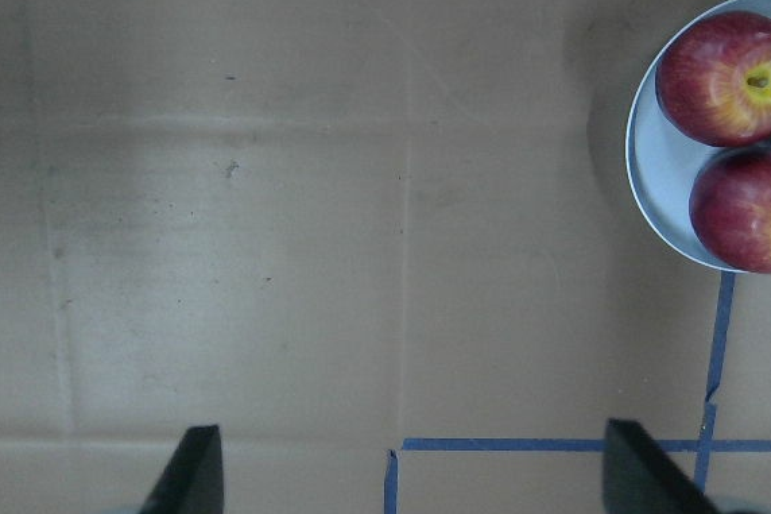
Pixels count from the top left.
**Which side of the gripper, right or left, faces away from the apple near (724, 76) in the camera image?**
left

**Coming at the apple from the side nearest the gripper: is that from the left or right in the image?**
left

